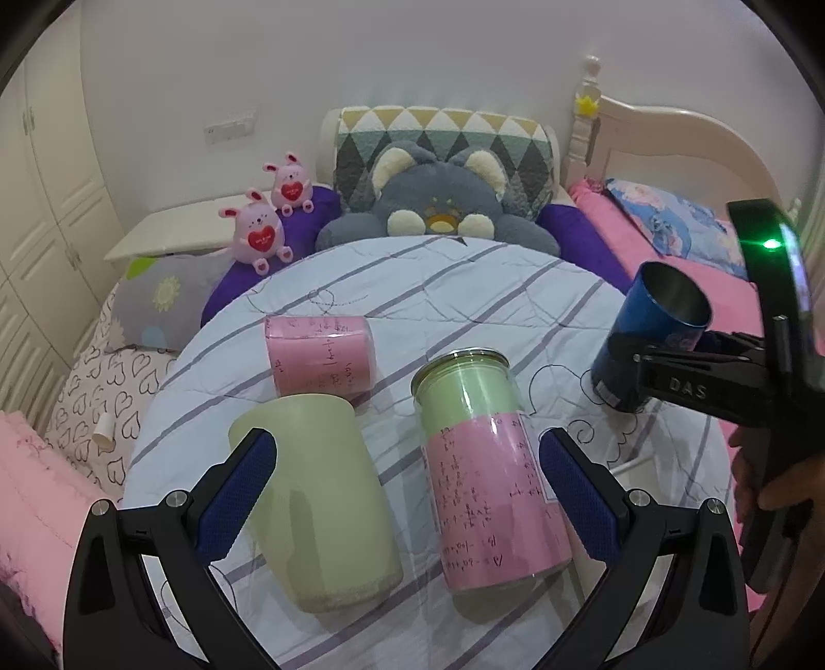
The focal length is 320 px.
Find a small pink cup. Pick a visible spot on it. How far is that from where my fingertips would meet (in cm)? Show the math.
Where the fingertips would meet: at (404, 422), depth ~ 13.1 cm
Small pink cup: at (319, 356), depth ~ 19.3 cm
Ahead = object depth - fingertip depth = 19.3 - 13.1 = 6.2 cm
Right of the fingertips ~ -5.3 cm
Down from the fingertips ~ -2.4 cm
Total distance = sqrt(ahead**2 + right**2 + down**2) = sqrt(6.2**2 + (-5.3)**2 + (-2.4)**2) = 8.5 cm
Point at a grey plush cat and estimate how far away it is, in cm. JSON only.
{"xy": [438, 206], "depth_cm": 75.3}
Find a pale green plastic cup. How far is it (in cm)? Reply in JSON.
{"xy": [319, 505], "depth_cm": 12.3}
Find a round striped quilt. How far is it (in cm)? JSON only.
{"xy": [463, 289], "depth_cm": 31.7}
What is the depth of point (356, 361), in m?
0.20
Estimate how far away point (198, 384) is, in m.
0.23
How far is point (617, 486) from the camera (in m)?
0.07
